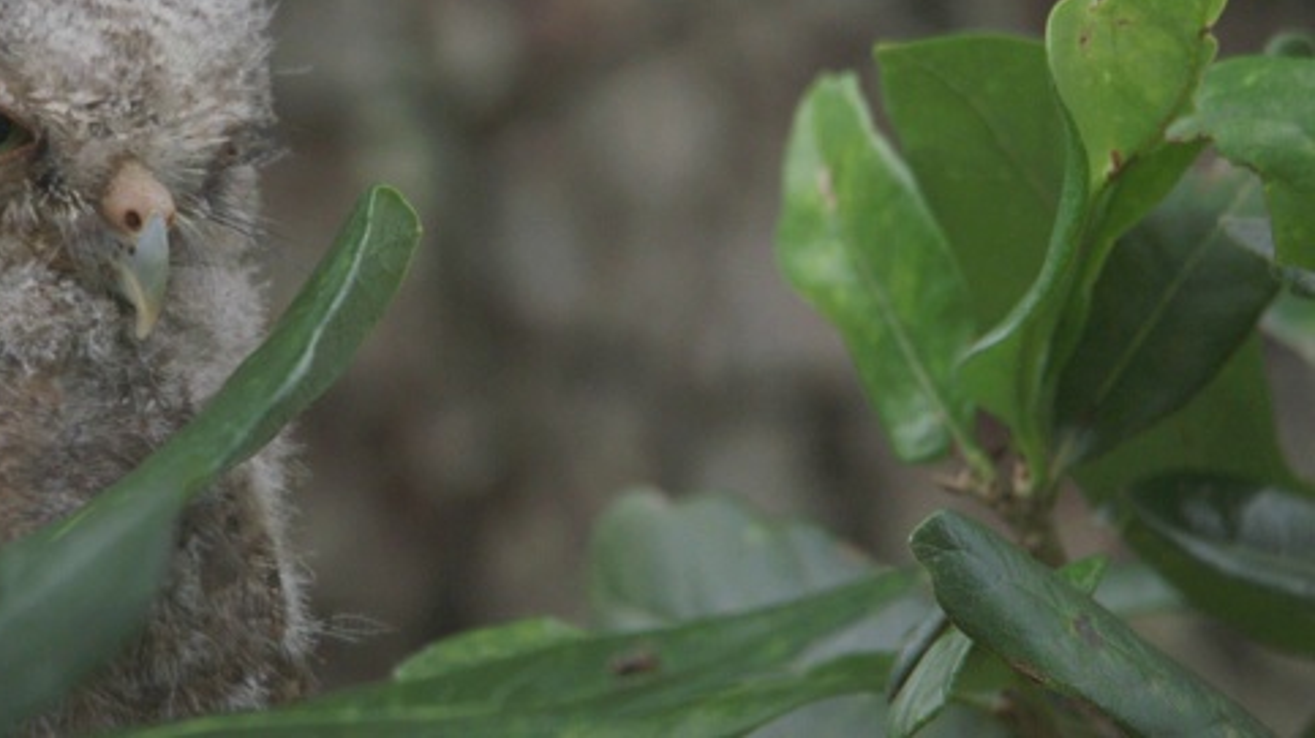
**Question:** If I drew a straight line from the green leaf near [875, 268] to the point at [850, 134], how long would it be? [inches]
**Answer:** 0.6 in

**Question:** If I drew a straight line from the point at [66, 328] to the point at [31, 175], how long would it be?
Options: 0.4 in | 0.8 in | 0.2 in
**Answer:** 0.8 in

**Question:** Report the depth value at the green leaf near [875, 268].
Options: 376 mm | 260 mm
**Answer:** 376 mm

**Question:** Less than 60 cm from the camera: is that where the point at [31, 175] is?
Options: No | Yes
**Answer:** Yes

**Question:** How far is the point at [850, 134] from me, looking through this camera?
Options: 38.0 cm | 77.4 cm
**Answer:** 38.0 cm

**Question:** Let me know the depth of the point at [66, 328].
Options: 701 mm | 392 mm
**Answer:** 392 mm

